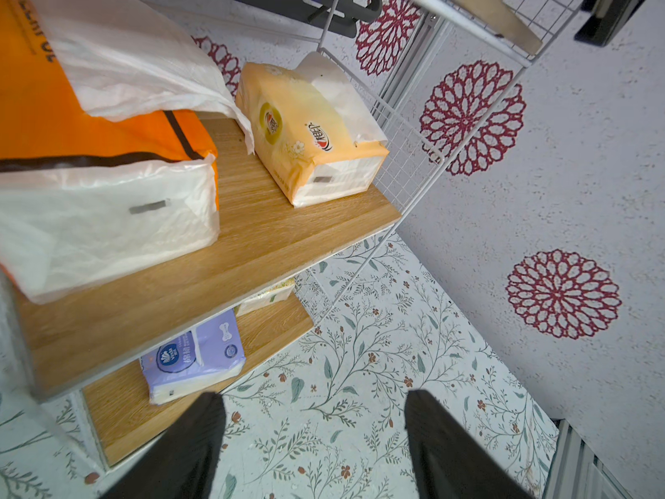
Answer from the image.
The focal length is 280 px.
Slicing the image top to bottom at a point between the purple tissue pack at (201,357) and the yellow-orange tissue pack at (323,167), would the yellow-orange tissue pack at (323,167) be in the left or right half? Right
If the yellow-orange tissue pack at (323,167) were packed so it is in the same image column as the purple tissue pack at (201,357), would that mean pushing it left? Yes
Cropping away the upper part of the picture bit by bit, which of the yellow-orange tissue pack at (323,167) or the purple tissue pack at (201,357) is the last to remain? The purple tissue pack
